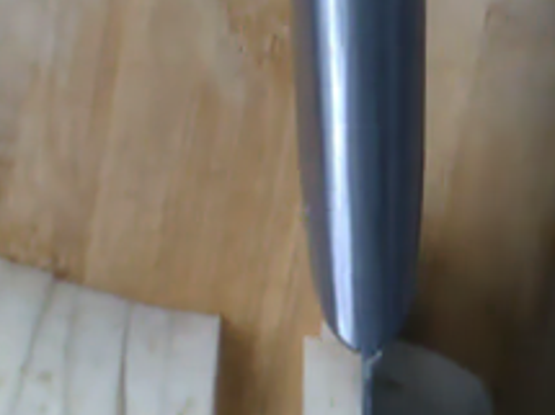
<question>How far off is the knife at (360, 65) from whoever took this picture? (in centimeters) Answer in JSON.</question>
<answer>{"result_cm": 14.3}</answer>
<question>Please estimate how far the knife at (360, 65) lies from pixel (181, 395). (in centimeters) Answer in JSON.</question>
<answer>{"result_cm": 13.7}</answer>
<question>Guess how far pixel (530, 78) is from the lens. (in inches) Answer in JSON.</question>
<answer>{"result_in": 10.1}</answer>
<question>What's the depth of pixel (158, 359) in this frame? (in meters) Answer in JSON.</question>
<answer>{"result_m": 0.266}</answer>
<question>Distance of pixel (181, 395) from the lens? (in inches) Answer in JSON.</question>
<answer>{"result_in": 10.3}</answer>
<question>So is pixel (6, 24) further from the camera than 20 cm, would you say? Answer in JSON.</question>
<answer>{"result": true}</answer>
